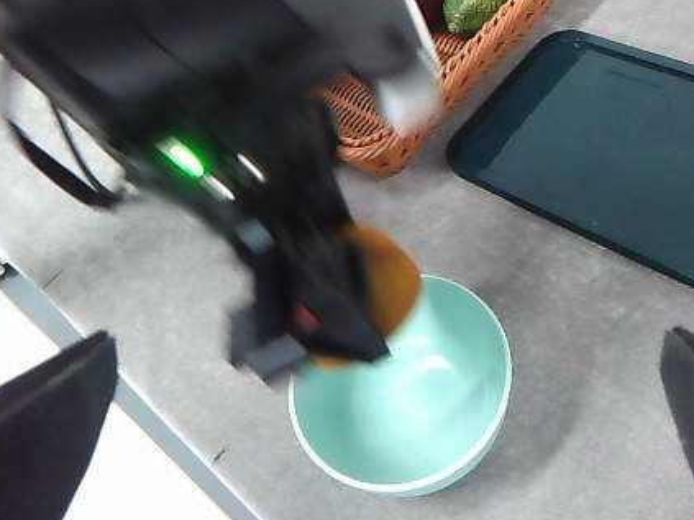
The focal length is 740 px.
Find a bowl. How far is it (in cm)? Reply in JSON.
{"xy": [399, 424], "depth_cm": 42.0}
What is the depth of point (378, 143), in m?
0.49
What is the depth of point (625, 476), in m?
0.38
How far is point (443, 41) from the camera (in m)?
0.61
